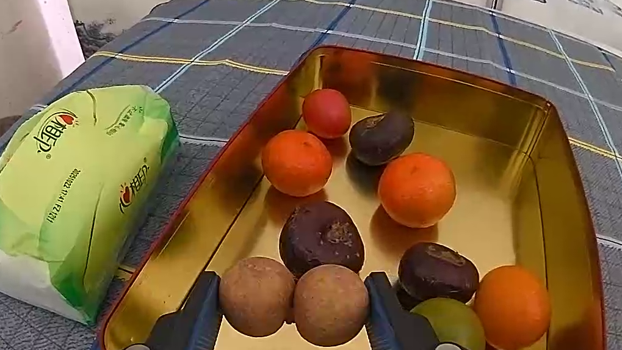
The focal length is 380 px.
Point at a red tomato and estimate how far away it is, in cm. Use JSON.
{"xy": [325, 107], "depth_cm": 23.7}
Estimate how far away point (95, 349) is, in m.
0.15
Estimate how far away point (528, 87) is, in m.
0.32
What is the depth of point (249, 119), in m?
0.19
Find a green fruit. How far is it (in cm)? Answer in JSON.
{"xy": [453, 320], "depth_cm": 12.6}
